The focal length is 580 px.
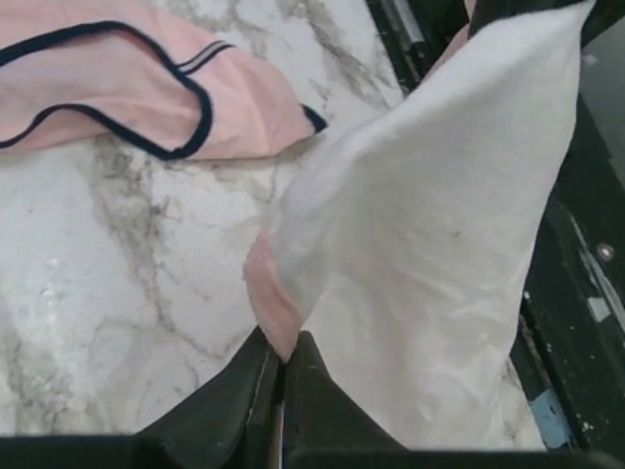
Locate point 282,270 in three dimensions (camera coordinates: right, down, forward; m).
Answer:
(-0.006, 0.007, 0.112)

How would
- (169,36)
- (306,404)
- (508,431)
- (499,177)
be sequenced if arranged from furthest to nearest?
(169,36), (508,431), (499,177), (306,404)

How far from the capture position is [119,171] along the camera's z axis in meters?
0.34

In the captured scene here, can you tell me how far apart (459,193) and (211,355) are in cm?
22.3

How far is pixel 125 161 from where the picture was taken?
1.129 feet

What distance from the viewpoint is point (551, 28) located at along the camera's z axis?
9.9cm

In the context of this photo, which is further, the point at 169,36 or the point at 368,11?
the point at 368,11

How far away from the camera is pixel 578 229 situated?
1.346ft

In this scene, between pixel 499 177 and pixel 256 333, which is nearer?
pixel 499 177

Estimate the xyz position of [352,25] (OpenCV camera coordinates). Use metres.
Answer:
(0.029, -0.153, 0.439)

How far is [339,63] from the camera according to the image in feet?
1.38

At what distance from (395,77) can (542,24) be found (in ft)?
1.11

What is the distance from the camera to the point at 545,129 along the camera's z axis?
0.11 m

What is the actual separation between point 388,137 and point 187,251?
0.24m

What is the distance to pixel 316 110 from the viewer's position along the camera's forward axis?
397mm

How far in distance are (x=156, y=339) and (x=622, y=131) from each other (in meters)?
0.39

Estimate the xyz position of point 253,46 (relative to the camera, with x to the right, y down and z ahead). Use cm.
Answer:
(-4.1, -12.8, 40.6)

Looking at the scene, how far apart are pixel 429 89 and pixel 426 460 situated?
0.08 metres

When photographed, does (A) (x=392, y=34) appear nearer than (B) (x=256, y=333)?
No

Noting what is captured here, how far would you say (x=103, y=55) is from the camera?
0.35 meters

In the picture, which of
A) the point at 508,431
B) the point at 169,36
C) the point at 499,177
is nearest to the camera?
the point at 499,177

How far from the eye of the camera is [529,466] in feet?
0.11

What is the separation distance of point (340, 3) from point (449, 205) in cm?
36.7
